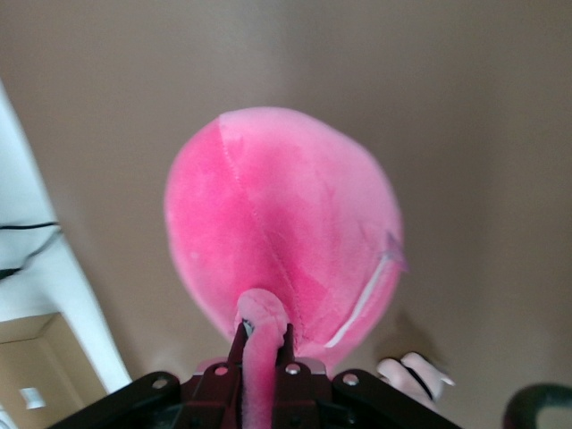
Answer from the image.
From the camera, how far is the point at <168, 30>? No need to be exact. I'd estimate 47 centimeters.
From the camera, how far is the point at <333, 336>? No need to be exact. I'd estimate 17 centimeters.
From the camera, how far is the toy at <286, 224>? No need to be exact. I'd estimate 17 centimeters.
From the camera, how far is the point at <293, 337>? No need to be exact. I'd estimate 15 centimeters.
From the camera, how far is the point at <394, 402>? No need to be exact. I'd estimate 10 centimeters.
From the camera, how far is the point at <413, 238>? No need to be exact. I'd estimate 59 centimeters.
